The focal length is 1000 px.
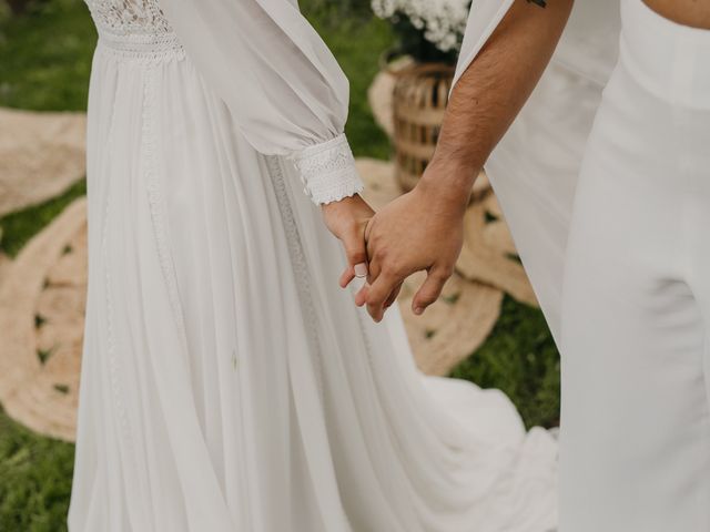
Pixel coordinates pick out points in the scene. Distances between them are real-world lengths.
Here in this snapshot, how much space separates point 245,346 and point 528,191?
2.12 feet

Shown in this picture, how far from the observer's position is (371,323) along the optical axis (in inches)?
86.0

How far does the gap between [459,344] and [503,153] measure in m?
1.22

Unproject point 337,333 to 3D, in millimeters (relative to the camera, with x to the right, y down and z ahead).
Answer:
(-36, 141, 2094)

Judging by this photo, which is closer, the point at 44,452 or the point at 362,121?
the point at 44,452

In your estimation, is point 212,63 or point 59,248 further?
point 59,248

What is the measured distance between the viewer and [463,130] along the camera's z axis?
65.1 inches

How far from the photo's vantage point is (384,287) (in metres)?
1.73

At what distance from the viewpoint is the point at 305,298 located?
202 cm

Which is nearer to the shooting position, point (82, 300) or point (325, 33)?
point (82, 300)

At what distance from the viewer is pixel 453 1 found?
3.15m

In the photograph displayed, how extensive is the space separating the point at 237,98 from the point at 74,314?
6.52 ft

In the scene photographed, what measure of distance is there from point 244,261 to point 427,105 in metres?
1.88

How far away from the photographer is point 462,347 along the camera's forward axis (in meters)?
3.13

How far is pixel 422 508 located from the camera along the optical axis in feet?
7.82

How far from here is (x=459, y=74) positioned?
5.46 feet

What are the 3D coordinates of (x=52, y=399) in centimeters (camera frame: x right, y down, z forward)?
(-93, 41, 307)

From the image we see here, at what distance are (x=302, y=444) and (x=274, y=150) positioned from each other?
0.66 m

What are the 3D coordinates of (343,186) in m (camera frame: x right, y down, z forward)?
(-0.02, -0.14, 1.74)

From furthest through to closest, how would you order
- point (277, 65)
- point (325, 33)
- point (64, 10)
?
point (64, 10) → point (325, 33) → point (277, 65)

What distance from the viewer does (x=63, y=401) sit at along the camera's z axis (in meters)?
3.05

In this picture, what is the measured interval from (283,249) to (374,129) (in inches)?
108

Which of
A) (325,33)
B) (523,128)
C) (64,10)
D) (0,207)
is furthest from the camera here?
(64,10)
